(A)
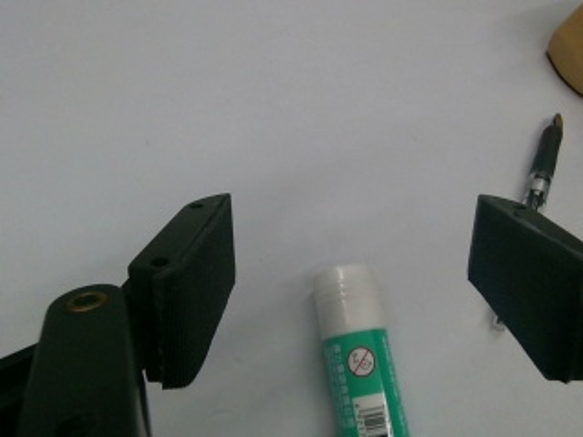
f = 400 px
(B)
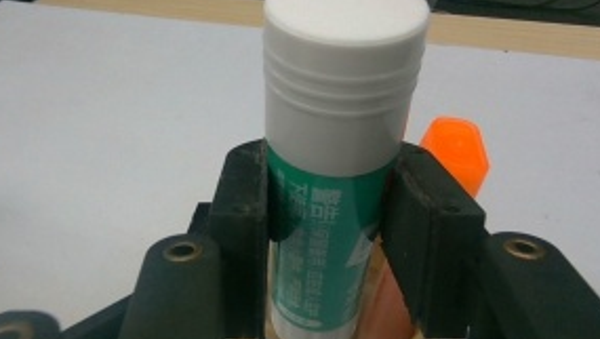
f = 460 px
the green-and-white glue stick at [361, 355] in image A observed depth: 0.138 meters
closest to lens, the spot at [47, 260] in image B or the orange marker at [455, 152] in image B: the orange marker at [455, 152] in image B
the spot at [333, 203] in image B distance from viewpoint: 0.086 meters
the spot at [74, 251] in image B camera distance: 0.270 meters
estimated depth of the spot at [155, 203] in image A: 0.177 meters
